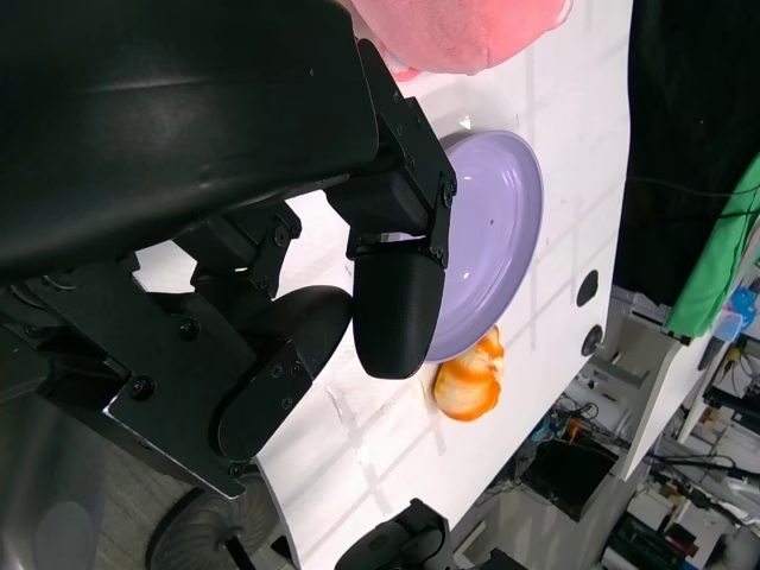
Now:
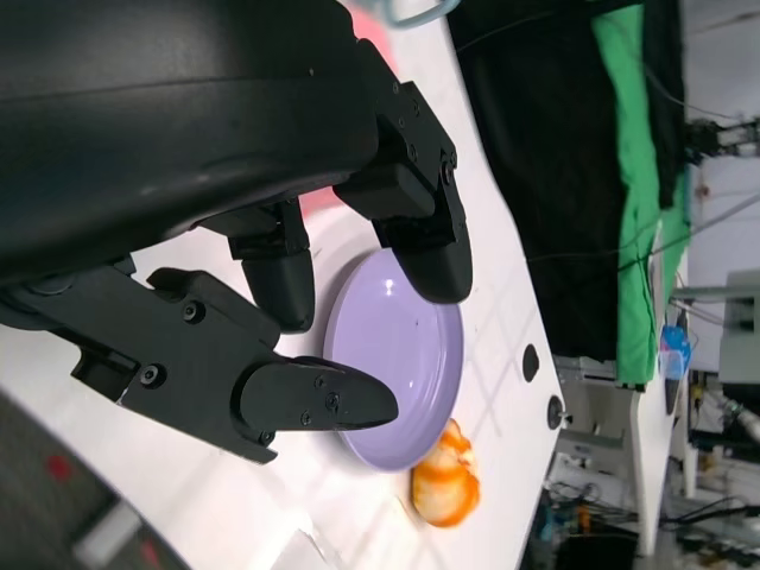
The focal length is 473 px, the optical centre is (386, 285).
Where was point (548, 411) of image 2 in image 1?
[586, 338]
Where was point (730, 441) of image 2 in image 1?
[744, 407]
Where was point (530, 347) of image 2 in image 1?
[593, 272]
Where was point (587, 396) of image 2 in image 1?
[621, 325]
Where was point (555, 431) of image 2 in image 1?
[585, 358]
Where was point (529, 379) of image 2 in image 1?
[580, 303]
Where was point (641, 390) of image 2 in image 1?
[686, 342]
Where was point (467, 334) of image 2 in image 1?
[537, 245]
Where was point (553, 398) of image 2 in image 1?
[597, 327]
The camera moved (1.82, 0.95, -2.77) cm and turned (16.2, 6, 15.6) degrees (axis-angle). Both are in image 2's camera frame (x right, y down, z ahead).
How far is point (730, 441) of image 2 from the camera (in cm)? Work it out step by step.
In image 1: (744, 407)
Lens distortion: small
With the camera's turn undone = (744, 407) rotated by (-16.2, -6, -15.6) degrees = (735, 446)
Shift in x = 735 − 730 = 5 px, too small to triangulate
Depth ≈ 254.4 cm
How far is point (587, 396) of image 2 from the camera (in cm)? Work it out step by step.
In image 1: (621, 325)
Lens distortion: small
With the camera's turn undone = (621, 325) rotated by (-16.2, -6, -15.6) degrees = (592, 400)
Shift in x = 592 − 587 = 5 px, too small to triangulate
Depth ≈ 309.2 cm
